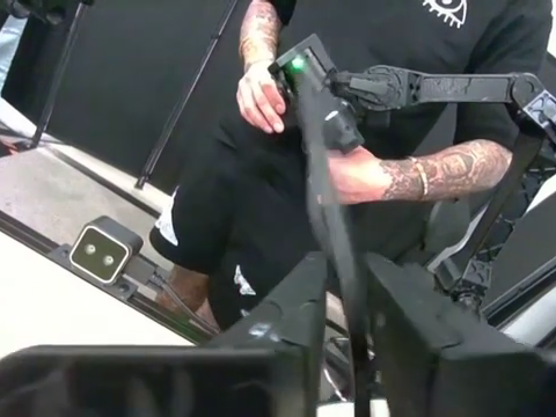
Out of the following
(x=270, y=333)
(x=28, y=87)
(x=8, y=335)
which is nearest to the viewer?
(x=270, y=333)

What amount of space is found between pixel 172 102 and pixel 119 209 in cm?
65.0

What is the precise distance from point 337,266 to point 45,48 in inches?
100.11

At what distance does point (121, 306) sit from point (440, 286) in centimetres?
49.9

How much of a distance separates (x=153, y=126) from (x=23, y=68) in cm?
76.5

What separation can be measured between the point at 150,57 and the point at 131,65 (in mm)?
117

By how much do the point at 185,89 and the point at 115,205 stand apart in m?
0.739

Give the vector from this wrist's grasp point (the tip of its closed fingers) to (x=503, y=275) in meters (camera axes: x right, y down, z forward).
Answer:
(1.483, 0.425, 2.248)

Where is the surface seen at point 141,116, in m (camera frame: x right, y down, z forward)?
(-0.750, -0.512, 2.168)

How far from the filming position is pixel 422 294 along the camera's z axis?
7.5 cm

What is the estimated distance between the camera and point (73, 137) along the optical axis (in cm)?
229.0

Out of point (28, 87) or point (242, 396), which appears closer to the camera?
point (242, 396)

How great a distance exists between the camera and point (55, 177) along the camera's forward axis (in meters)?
2.075

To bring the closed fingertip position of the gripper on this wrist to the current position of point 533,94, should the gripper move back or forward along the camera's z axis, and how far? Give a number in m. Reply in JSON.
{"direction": "forward", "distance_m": 0.372}

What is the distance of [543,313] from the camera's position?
2.265 metres

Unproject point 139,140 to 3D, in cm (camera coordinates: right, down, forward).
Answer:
(-78.1, -38.6, 222.1)

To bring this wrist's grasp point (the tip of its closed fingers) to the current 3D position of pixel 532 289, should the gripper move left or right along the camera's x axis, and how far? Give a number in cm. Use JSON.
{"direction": "right", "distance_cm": 161.0}

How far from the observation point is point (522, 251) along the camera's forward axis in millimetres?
2374

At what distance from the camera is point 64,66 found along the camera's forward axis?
2144 mm

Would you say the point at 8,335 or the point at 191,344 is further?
the point at 191,344

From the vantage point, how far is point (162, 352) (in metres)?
0.037

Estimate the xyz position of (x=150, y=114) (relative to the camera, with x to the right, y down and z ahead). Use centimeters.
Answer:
(-70.3, -52.4, 215.7)

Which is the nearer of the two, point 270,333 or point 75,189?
point 270,333

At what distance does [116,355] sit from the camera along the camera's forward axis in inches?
1.47

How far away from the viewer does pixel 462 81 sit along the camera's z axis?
1.524 feet

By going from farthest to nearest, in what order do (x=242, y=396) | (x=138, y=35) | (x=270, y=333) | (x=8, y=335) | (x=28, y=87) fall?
(x=28, y=87), (x=138, y=35), (x=8, y=335), (x=270, y=333), (x=242, y=396)

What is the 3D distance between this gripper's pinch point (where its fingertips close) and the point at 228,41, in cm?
203.7
